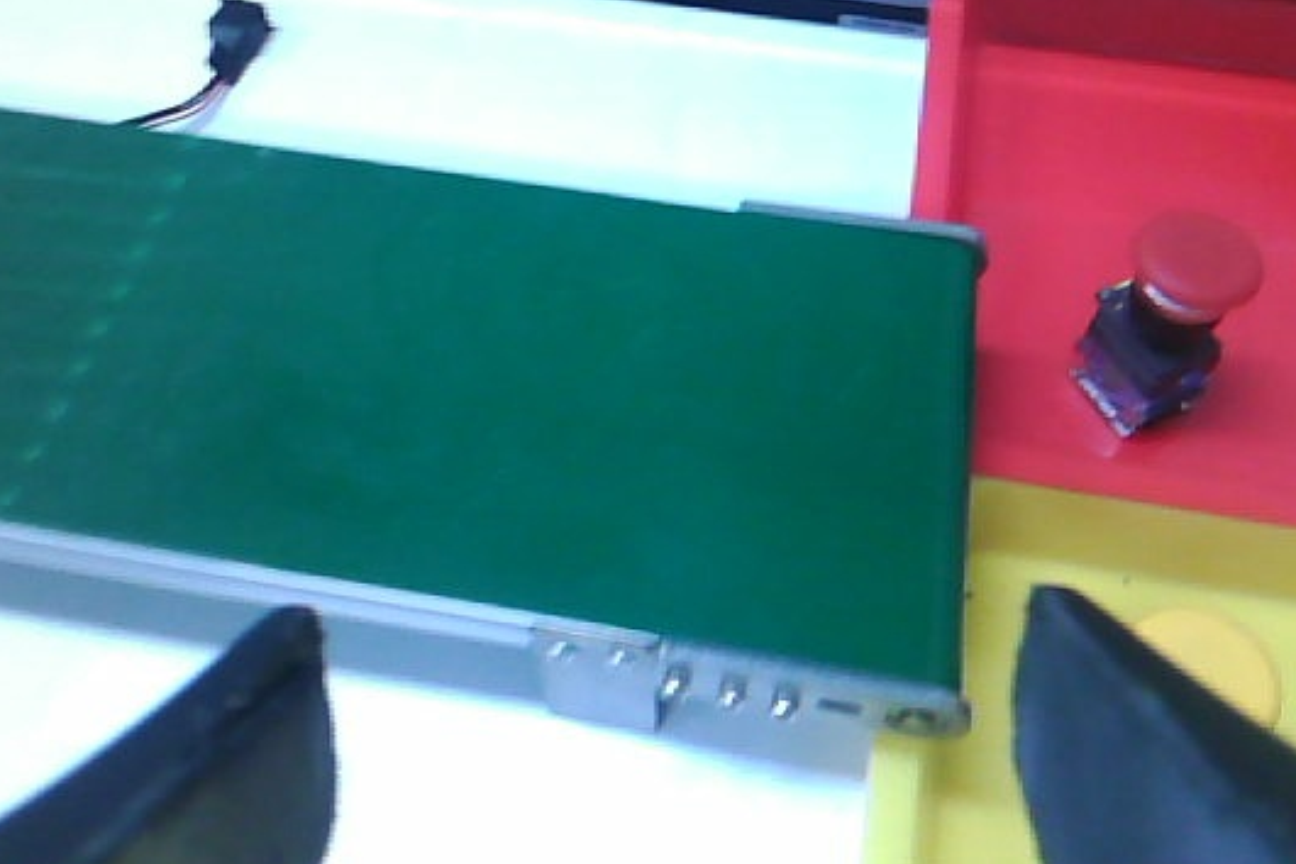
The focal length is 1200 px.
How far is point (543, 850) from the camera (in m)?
0.345
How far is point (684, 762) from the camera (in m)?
0.359
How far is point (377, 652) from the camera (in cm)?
37.8
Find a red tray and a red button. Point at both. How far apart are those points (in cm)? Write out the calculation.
Red tray: pixel (1104, 96), depth ≈ 51.0 cm
Red button: pixel (1197, 264), depth ≈ 36.3 cm
Offset in the image plane ≈ 8.6 cm
Depth offset = 51.0 − 36.3 = 14.7 cm
Total distance = √(offset in the image plane² + depth offset²) = √(8.6² + 14.7²) = 17.0 cm
